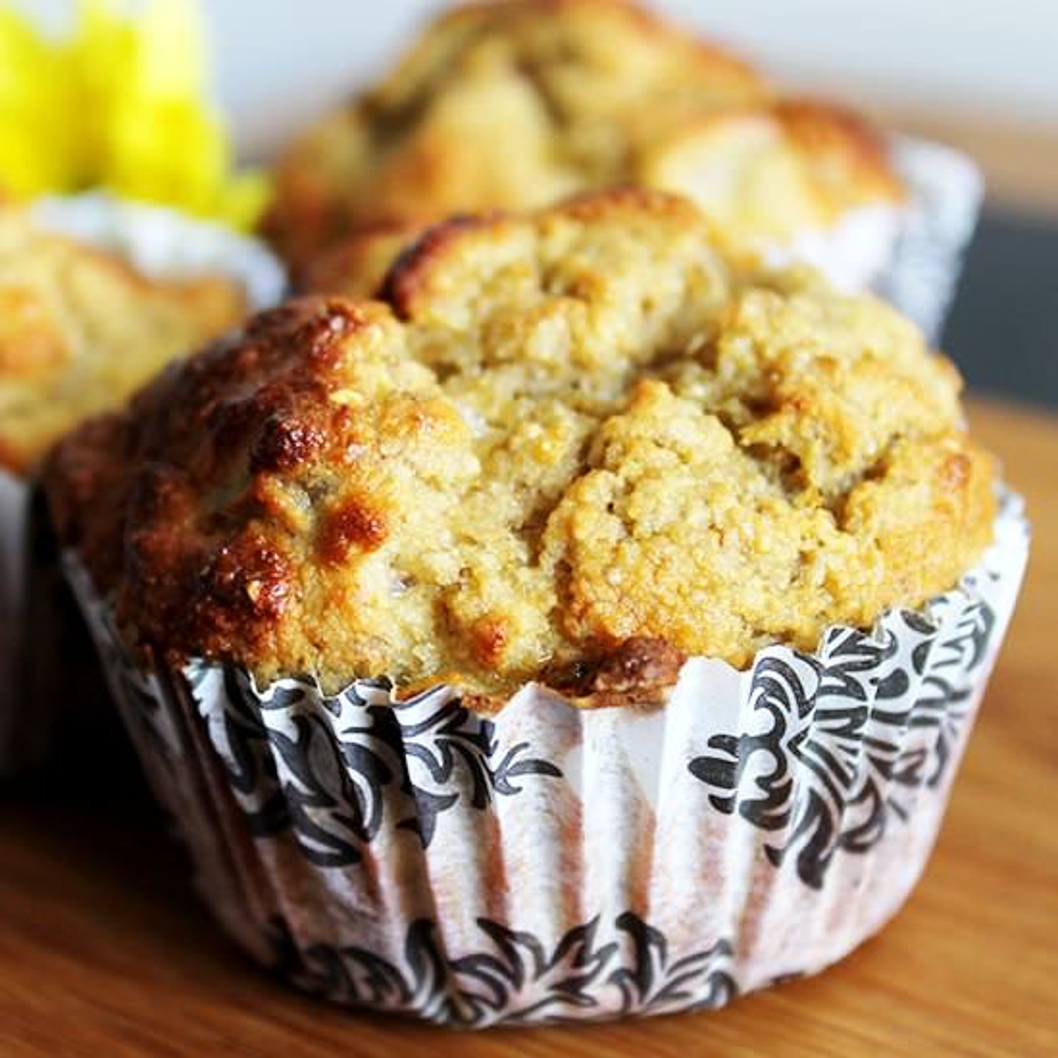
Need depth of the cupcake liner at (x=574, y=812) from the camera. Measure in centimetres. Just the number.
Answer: 19.8
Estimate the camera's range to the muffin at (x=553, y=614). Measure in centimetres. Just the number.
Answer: 19.6
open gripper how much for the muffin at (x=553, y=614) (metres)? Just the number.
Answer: 0.069
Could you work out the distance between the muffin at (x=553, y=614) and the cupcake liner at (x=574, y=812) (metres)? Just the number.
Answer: 0.015
